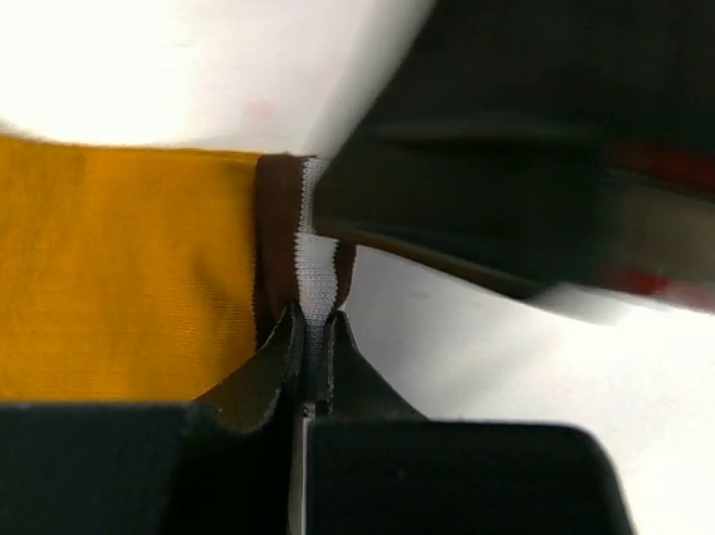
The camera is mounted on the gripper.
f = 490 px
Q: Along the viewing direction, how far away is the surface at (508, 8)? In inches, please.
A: 3.1 inches
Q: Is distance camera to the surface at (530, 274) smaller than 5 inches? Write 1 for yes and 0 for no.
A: 1
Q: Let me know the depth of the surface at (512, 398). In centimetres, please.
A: 19.0 centimetres
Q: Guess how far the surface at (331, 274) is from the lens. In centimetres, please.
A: 14.0 centimetres
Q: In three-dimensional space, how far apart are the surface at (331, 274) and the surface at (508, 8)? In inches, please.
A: 3.2 inches
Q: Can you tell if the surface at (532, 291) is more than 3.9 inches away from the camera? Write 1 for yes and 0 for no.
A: 0
